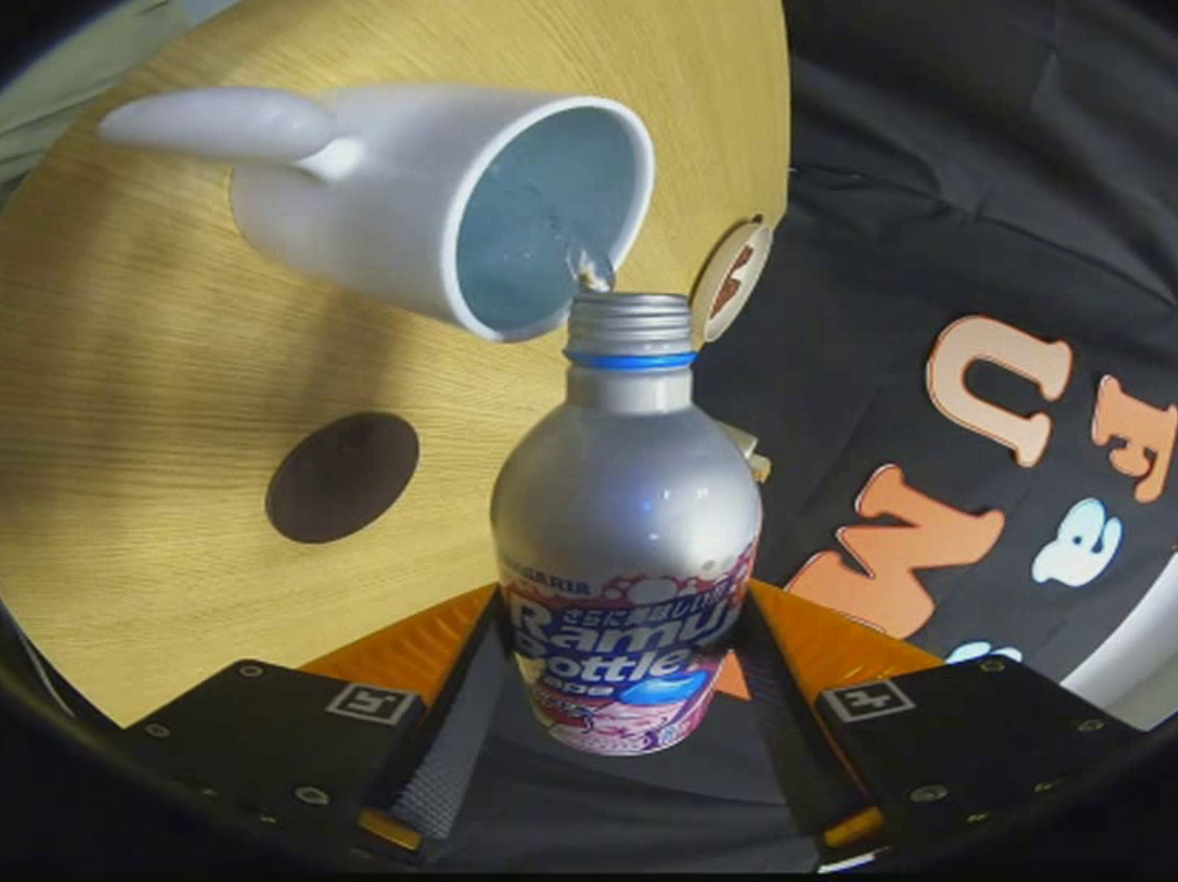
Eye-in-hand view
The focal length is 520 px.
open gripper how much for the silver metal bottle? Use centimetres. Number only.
5.9
